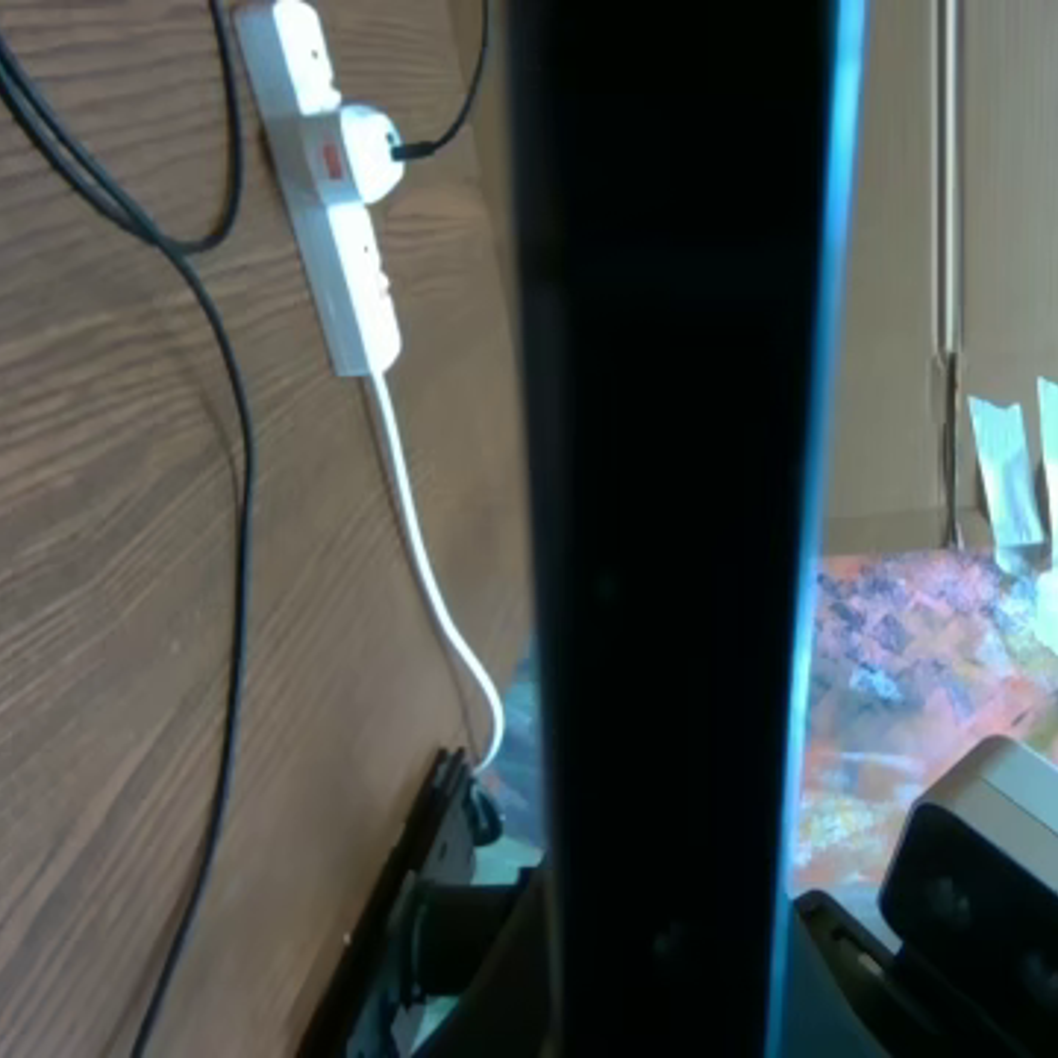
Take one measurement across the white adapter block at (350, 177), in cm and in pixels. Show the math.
Actual size ≈ 6.6 cm
Edges: (286, 196), (402, 163)
Size in the image = √((402 − 286)² + (196 − 163)²) = 121 px
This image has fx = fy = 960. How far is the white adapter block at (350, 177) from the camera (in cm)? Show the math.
Distance from the camera = focal length × actual size ÷ size in the image = 960 × 6.6 ÷ 121 = 52.4 cm
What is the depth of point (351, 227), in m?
0.556
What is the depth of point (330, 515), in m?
0.559
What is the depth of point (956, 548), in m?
1.028
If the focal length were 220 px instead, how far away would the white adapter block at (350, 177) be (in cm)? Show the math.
Distance from the camera = focal length × actual size ÷ size in the image = 220 × 6.6 ÷ 121 = 12.0 cm
